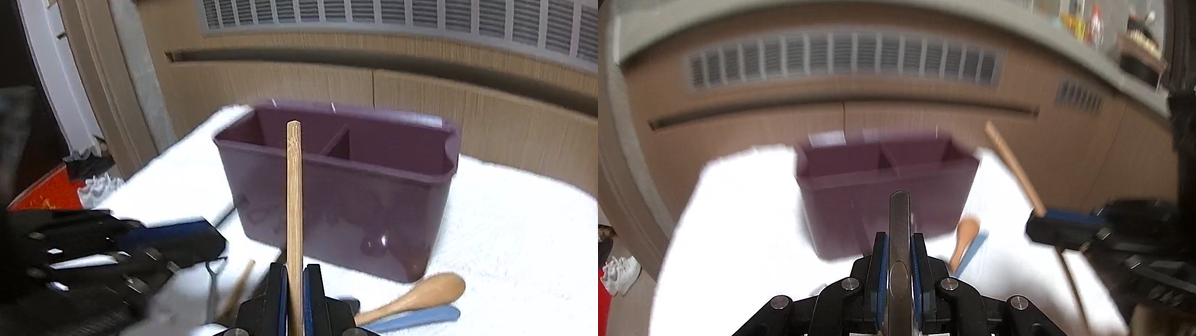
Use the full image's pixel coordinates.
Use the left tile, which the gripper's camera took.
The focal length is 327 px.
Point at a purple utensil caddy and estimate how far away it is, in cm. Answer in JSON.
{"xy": [339, 194], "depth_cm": 23.4}
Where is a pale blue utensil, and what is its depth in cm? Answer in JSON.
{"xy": [418, 317], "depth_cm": 21.8}
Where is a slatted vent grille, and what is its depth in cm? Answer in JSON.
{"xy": [408, 10], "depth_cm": 31.6}
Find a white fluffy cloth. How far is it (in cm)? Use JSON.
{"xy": [523, 252], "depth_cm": 24.4}
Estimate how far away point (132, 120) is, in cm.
65.4
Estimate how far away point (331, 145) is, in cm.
27.2
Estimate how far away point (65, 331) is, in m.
0.092
